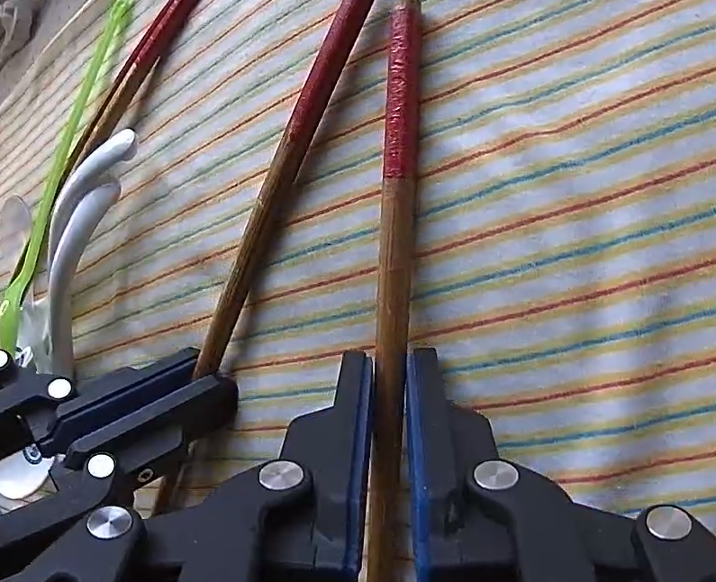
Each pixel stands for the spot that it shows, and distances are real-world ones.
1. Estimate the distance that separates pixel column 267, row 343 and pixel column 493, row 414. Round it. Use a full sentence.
In the real scene, pixel column 267, row 343 and pixel column 493, row 414 are separated by 7 centimetres, point to point.
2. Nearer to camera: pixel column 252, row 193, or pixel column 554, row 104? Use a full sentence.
Checking pixel column 252, row 193 against pixel column 554, row 104, the one with less depth is pixel column 554, row 104.
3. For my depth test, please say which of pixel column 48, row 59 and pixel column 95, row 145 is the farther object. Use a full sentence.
Of pixel column 48, row 59 and pixel column 95, row 145, the more remote from the camera is pixel column 48, row 59.
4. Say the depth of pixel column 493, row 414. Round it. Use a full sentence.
The camera is separated from pixel column 493, row 414 by 11 centimetres.
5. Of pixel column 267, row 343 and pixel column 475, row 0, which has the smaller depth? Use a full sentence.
Checking pixel column 267, row 343 against pixel column 475, row 0, the one with less depth is pixel column 475, row 0.
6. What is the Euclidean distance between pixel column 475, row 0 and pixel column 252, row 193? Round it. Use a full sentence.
Measured in 3D, the distance from pixel column 475, row 0 to pixel column 252, row 193 is 8 centimetres.
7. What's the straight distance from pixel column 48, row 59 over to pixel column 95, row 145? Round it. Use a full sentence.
Measured in 3D, the distance from pixel column 48, row 59 to pixel column 95, row 145 is 10 centimetres.
